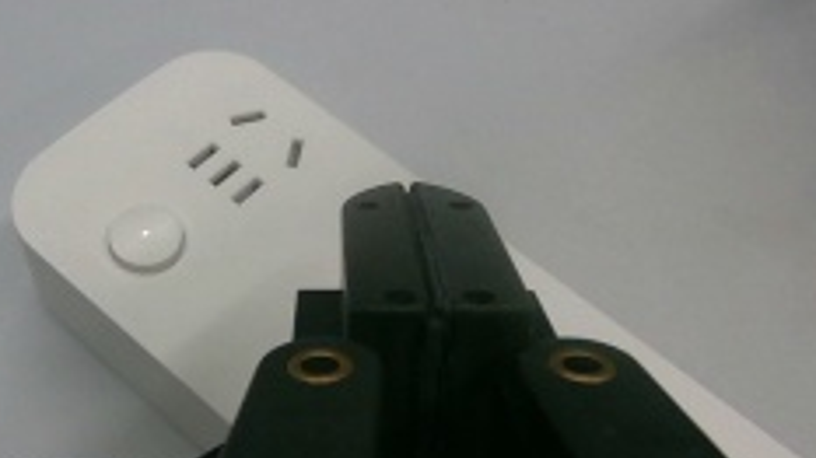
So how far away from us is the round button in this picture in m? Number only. 0.149
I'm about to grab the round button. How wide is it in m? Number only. 0.015
